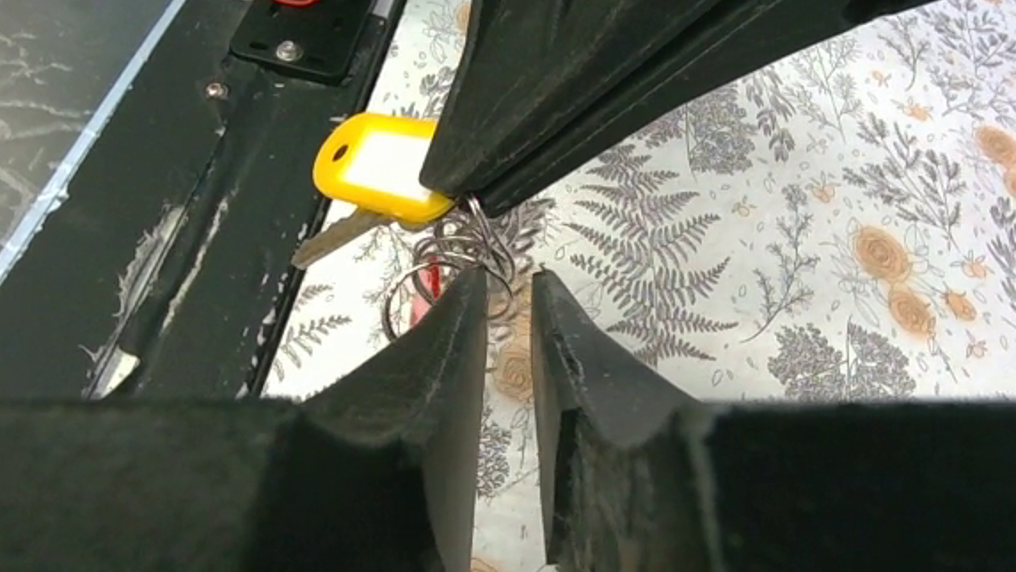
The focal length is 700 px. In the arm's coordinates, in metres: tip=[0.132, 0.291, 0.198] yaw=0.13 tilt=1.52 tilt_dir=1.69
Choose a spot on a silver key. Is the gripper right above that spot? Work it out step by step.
Silver key: at (359, 222)
Going straight down, the gripper lands at: (420, 503)
Error right in the image ~ -0.034 m
Error up in the image ~ 0.013 m
Image right, in the arm's axes = (cos(yaw), sin(yaw)) = (cos(0.13), sin(0.13)) = (0.992, 0.130)
Image up, in the arm's axes = (-sin(yaw), cos(yaw)) = (-0.130, 0.992)
Move = error right * image right + error up * image up = -0.034 * (0.992, 0.130) + 0.013 * (-0.130, 0.992) = (-0.035, 0.008) m
Target = tip + move = (0.132, 0.291) + (-0.035, 0.008) = (0.097, 0.299) m
Length of the move = sqrt((-0.035)**2 + 0.008**2) = 0.036 m
Lined up (within 0.02 m)? 0.036 >= 0.02, so no
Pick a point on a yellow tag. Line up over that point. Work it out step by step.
Yellow tag: at (368, 166)
Going straight down, the gripper lands at: (420, 503)
Error right in the image ~ -0.032 m
Error up in the image ~ 0.022 m
Image right, in the arm's axes = (cos(yaw), sin(yaw)) = (cos(0.13), sin(0.13)) = (0.992, 0.130)
Image up, in the arm's axes = (-sin(yaw), cos(yaw)) = (-0.130, 0.992)
Move = error right * image right + error up * image up = -0.032 * (0.992, 0.130) + 0.022 * (-0.130, 0.992) = (-0.035, 0.018) m
Target = tip + move = (0.132, 0.291) + (-0.035, 0.018) = (0.097, 0.309) m
Length of the move = sqrt((-0.035)**2 + 0.018**2) = 0.039 m
Lined up before the move (within 0.02 m)? 0.039 >= 0.02, so no
